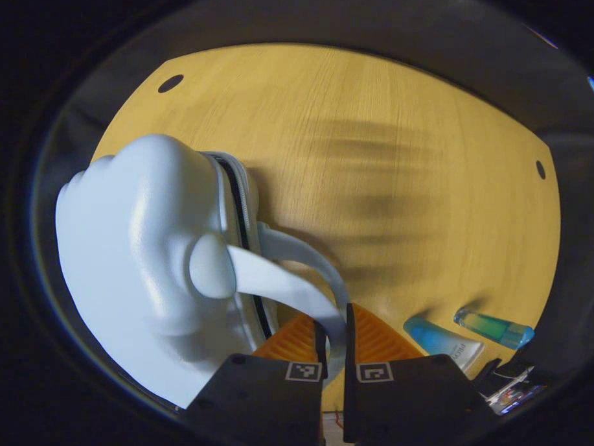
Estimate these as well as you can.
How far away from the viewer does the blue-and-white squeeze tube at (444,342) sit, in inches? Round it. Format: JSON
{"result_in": 5}
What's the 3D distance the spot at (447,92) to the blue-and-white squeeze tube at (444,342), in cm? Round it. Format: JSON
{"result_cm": 45}
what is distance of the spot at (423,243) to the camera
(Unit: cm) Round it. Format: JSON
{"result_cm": 23}
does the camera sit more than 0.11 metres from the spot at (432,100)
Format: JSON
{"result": true}
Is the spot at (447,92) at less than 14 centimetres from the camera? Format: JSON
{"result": false}
